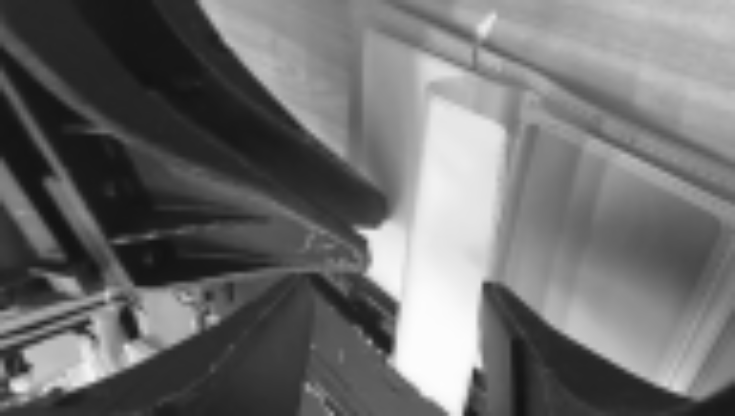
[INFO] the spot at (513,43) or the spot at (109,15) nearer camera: The spot at (513,43)
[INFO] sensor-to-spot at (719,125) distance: 0.116 metres
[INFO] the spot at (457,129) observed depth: 0.161 metres
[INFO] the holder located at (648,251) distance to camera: 0.130 metres
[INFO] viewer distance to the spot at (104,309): 0.827 metres
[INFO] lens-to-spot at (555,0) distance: 0.142 metres
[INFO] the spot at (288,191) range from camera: 0.180 metres
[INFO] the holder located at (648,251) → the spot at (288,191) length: 0.104 metres
